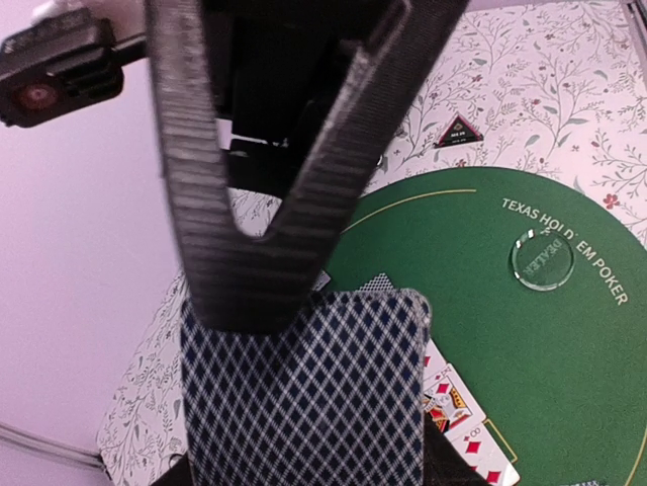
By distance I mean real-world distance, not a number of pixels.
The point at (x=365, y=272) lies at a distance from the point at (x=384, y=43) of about 339 millimetres.
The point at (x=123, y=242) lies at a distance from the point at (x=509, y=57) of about 717 millimetres.
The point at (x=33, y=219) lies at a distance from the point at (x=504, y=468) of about 671 millimetres.
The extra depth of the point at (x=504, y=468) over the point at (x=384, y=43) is 144 millimetres.
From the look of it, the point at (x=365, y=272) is 380 millimetres from the camera.
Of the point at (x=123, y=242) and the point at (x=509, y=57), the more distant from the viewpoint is the point at (x=123, y=242).
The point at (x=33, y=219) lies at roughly 419 millimetres from the camera.
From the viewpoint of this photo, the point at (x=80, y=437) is 486 millimetres away.
